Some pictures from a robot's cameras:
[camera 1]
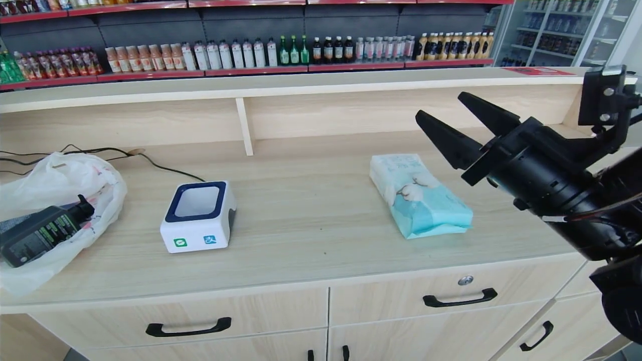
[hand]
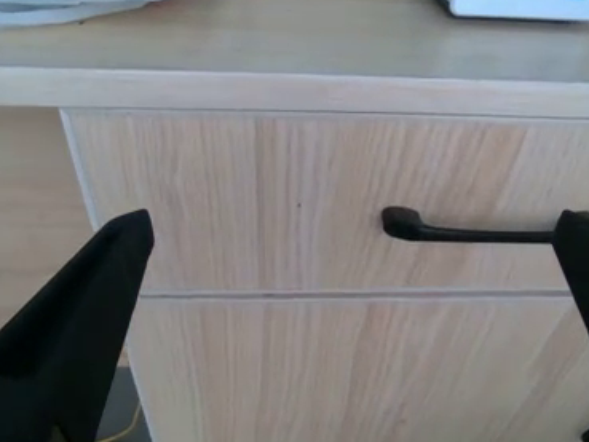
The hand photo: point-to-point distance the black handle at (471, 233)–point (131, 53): 8 inches
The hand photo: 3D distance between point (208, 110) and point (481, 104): 5 inches
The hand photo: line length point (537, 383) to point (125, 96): 15 inches
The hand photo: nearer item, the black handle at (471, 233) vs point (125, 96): Point (125, 96)
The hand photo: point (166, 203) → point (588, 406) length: 16 inches
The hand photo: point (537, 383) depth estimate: 16 inches
